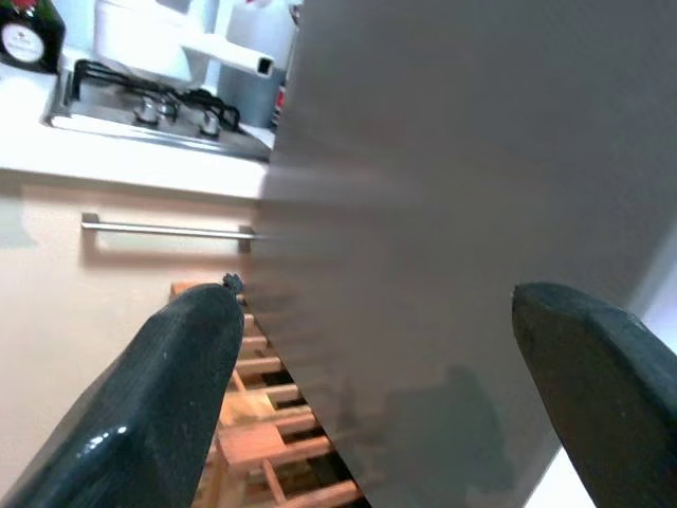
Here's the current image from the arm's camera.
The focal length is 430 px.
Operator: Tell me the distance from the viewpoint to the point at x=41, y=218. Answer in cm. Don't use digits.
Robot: forty-four centimetres
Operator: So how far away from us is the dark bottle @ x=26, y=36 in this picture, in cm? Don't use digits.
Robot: sixty-nine centimetres
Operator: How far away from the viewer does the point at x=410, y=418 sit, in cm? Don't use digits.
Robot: thirty centimetres
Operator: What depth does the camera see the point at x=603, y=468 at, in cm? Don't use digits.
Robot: seven centimetres
